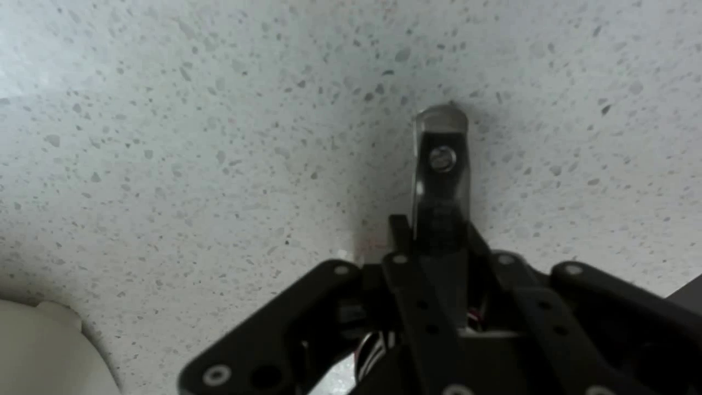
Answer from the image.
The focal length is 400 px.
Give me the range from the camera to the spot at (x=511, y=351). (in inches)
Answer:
4 inches.
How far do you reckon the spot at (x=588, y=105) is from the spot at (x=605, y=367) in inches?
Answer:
5 inches.
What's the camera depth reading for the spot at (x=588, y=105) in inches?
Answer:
6 inches.
